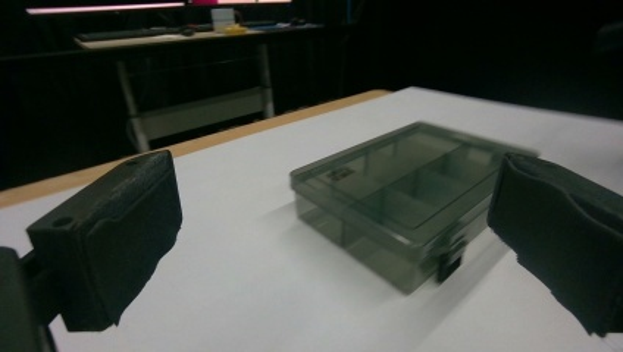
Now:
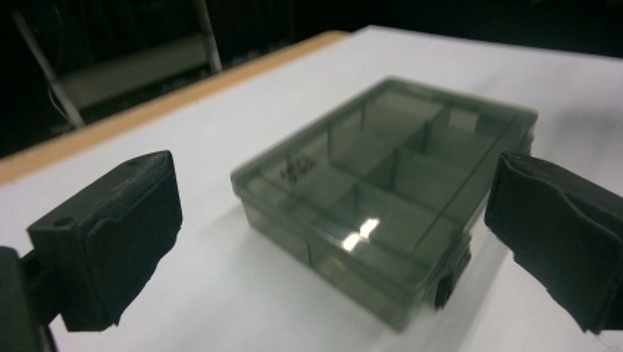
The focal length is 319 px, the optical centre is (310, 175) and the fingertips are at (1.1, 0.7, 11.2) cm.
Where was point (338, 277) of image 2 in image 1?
[363, 254]
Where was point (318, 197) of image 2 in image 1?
[353, 191]
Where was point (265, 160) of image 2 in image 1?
[316, 166]
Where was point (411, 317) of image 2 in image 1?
[417, 284]
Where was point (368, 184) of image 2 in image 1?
[392, 188]
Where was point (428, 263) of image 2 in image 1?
[429, 233]
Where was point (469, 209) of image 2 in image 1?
[467, 207]
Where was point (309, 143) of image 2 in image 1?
[349, 160]
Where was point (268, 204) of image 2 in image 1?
[316, 193]
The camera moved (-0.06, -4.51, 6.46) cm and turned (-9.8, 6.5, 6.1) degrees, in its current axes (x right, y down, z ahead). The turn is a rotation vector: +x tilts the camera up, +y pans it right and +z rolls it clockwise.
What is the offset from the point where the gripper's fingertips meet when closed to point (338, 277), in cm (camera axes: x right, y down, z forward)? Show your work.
In image 1: (363, 254)
Lens distortion: small
Without the rotation = (363, 254) rotated by (9.8, -6.5, -6.1) degrees = (330, 193)
Shift in y = 193 - 277 = -84 px
Pixels from centre = 193 - 175 = 18 px
Depth = (focal length · move down - pixels from centre · move ahead) / shift = (319 · (-4.51) - 18 · 6.46) / (-84) = (-1438.69 - 116.28) / (-84) = -1554.97 / (-84) = 18.5 cm
Right of the camera = (x - centre x) · depth / focal length = (338 - 310) · 18.5 / 319 = 1.6 cm
Down from the camera = (y - centre y) · depth / focal length = (277 - 175) · 18.5 / 319 = 5.9 cm
From the fingertips = (right, down, depth) - fingertips = (1.6, 5.9, 18.5) - (1.1, 0.7, 11.2) = (0.5, 5.2, 7.3) cm
Between the fingers? no
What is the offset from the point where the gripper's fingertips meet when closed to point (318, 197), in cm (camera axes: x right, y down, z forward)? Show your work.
In image 1: (353, 191)
Lens distortion: small
Without the rotation = (353, 191) rotated by (9.8, -6.5, -6.1) degrees = (315, 134)
Shift in y = 134 - 197 = -63 px
Pixels from centre = 134 - 175 = -41 px
Depth = (focal length · move down - pixels from centre · move ahead) / shift = (319 · (-4.51) - (-41) · 6.46) / (-63) = (-1438.69 - (-264.86)) / (-63) = -1173.83 / (-63) = 18.6 cm
Right of the camera = (x - centre x) · depth / focal length = (318 - 310) · 18.6 / 319 = 0.5 cm
Down from the camera = (y - centre y) · depth / focal length = (197 - 175) · 18.6 / 319 = 1.3 cm
From the fingertips = (right, down, depth) - fingertips = (0.5, 1.3, 18.6) - (1.1, 0.7, 11.2) = (-0.6, 0.6, 7.4) cm
Between the fingers? no
